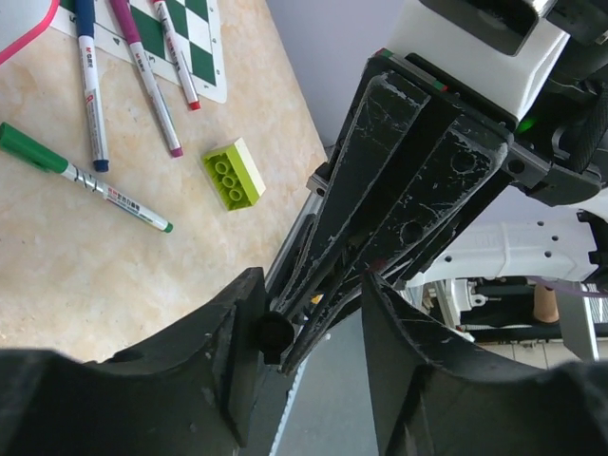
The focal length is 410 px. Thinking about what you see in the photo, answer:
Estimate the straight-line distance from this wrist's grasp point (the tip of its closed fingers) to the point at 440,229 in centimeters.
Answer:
6.4

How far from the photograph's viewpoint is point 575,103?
21.6 cm

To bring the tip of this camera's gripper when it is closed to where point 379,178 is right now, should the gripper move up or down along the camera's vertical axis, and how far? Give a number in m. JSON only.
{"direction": "up", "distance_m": 0.039}

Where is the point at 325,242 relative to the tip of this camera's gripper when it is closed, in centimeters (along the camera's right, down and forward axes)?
(0.7, -1.3, 1.9)

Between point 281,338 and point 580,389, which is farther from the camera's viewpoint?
point 281,338

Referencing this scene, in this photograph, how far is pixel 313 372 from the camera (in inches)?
21.55

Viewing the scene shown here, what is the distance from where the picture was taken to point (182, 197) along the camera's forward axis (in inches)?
15.02

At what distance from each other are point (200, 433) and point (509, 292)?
1.515 meters

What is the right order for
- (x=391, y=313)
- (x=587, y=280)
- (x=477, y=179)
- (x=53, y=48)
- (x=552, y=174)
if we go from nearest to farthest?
1. (x=391, y=313)
2. (x=477, y=179)
3. (x=552, y=174)
4. (x=53, y=48)
5. (x=587, y=280)

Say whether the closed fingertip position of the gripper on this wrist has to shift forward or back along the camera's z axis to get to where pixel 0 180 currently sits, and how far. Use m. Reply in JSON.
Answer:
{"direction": "forward", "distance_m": 0.096}

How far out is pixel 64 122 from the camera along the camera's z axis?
0.944ft

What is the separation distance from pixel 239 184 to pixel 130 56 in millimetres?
152

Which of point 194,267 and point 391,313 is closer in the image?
point 391,313

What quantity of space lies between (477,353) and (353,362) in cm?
62.6

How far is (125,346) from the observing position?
304 mm

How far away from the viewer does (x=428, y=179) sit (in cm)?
15.0

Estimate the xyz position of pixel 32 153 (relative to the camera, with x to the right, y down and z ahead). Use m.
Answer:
(-0.168, -0.046, 0.254)

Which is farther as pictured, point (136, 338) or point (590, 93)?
point (136, 338)

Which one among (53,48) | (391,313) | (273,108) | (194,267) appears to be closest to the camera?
(391,313)

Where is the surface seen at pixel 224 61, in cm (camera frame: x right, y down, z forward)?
(-9.3, -19.5, 48.1)

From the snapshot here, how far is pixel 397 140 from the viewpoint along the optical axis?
0.150 m

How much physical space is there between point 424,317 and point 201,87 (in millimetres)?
394

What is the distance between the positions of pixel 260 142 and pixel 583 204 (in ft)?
1.172

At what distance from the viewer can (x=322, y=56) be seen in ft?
2.256

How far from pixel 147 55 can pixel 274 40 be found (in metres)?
0.284

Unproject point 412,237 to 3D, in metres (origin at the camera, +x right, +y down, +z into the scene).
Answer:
(0.042, 0.004, 0.159)

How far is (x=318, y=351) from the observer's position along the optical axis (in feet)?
1.869
